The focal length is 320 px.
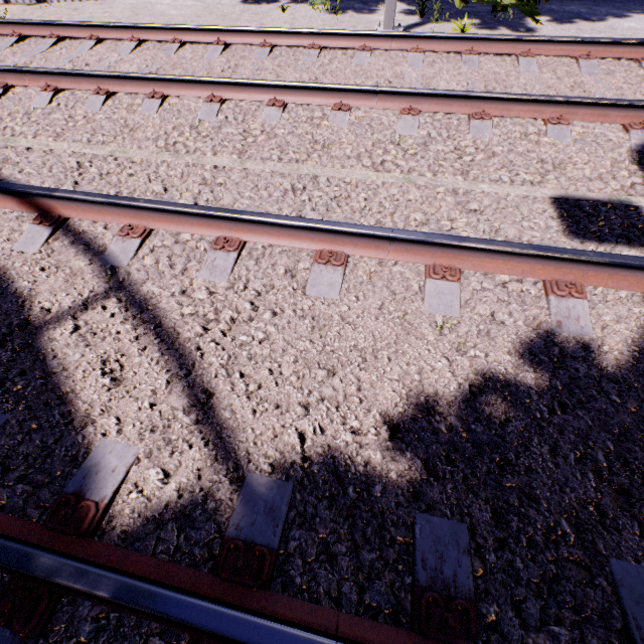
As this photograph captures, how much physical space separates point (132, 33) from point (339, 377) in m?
7.15

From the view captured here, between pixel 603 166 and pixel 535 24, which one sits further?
pixel 535 24

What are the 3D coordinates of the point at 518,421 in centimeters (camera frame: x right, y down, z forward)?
(101, 51, 165)

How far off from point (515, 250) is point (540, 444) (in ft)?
3.86

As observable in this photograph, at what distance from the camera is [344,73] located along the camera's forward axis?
452cm

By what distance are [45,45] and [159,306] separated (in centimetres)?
676

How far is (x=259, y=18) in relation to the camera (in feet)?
22.5

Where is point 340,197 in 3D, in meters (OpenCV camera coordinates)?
(0.17, -1.11, 2.88)

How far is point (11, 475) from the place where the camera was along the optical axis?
1.55m

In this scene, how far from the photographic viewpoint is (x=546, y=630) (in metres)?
1.20

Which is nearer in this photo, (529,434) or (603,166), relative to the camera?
(529,434)

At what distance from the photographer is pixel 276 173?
3.24m

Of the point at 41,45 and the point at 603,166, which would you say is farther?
the point at 41,45

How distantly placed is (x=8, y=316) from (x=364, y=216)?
2612mm

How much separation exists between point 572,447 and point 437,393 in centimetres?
66

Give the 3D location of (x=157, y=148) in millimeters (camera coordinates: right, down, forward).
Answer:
(-1844, -1946, 3609)

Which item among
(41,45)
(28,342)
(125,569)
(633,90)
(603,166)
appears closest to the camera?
(125,569)

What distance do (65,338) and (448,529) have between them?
93.4 inches

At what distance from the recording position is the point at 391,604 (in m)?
1.25

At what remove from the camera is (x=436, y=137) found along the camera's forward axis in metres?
3.45

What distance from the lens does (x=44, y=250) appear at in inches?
98.0

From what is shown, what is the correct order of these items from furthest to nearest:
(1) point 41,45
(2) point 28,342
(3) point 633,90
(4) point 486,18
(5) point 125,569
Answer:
(4) point 486,18 > (1) point 41,45 > (3) point 633,90 > (2) point 28,342 > (5) point 125,569

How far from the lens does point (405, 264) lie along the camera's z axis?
2.30 meters
